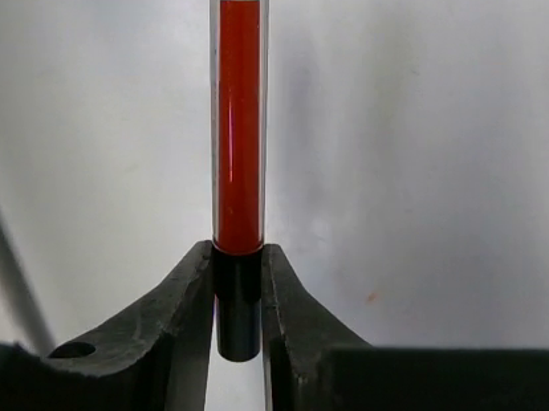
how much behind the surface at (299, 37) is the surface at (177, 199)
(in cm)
3.5 cm

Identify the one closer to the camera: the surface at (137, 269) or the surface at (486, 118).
the surface at (486, 118)

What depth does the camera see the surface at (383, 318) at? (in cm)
20.2 cm

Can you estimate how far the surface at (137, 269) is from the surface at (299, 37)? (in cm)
11.9 cm

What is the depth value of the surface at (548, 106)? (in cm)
16.1 cm

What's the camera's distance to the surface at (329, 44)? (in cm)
17.0 cm

